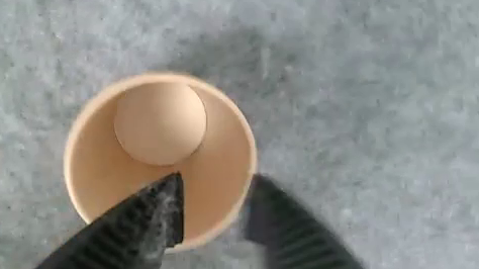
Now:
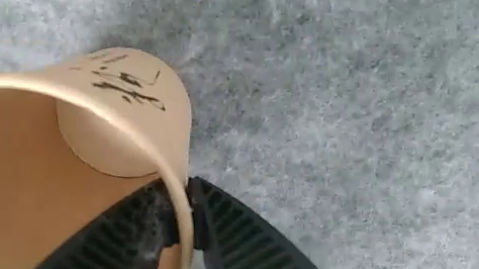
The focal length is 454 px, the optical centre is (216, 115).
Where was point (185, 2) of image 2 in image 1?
[208, 54]
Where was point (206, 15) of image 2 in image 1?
[220, 65]
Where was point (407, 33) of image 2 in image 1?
[346, 100]
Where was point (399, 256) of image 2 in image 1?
hidden
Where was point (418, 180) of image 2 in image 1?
[342, 202]
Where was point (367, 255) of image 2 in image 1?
hidden
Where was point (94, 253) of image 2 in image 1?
on the gripper
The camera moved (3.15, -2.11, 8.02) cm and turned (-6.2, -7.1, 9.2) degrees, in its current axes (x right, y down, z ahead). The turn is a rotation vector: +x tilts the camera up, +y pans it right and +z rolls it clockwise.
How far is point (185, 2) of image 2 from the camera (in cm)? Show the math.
In image 1: (208, 54)
Lens distortion: small
With the camera's turn undone = (208, 54) rotated by (6.2, 7.1, -9.2) degrees = (251, 0)
Shift in x = 251 − 185 = 66 px
Pixels from centre = 251 − 216 = 35 px
Depth = (focal length × move right − pixels from centre × move ahead) / shift = (454 × 3.15 − 35 × 8.02) / 66 = (1430.1 − 280.7) / 66 = 1149.4 / 66 = 17.4 cm
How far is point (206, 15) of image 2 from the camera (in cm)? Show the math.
In image 1: (220, 65)
Lens distortion: small
With the camera's turn undone = (220, 65) rotated by (6.2, 7.1, -9.2) degrees = (265, 9)
Shift in x = 265 − 206 = 59 px
Pixels from centre = 265 − 216 = 49 px
Depth = (focal length × move right − pixels from centre × move ahead) / shift = (454 × 3.15 − 49 × 8.02) / 59 = (1430.1 − 392.98) / 59 = 1037.12 / 59 = 17.6 cm
